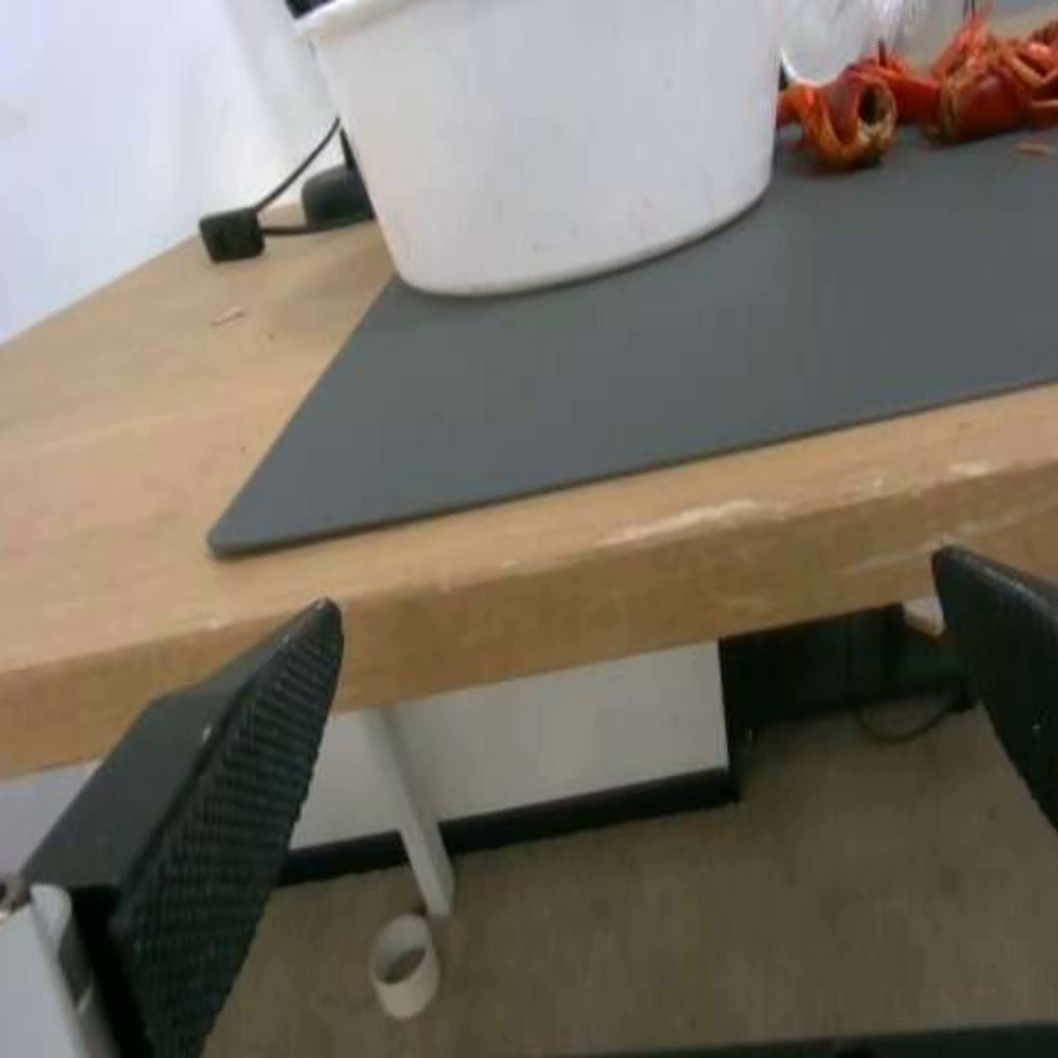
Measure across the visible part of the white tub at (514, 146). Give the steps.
Real span: about 17.4 cm
Edges: (354, 146), (772, 146)
Span in the image = 772 - 354 = 418 px
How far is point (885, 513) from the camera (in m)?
0.132
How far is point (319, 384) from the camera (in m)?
0.245
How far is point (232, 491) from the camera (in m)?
0.191
